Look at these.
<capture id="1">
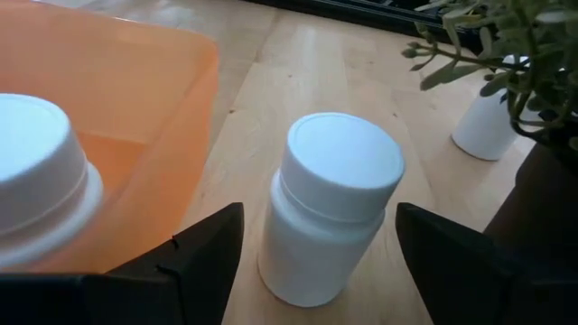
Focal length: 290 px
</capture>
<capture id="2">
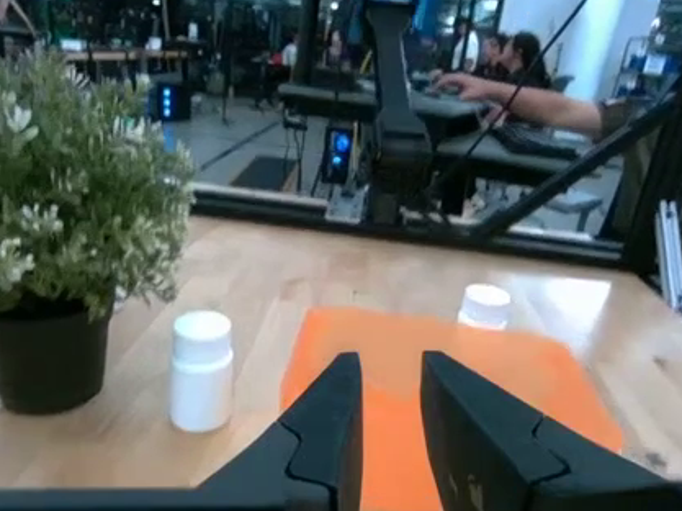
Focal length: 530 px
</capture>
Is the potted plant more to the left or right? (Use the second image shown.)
left
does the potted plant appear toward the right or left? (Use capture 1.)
right
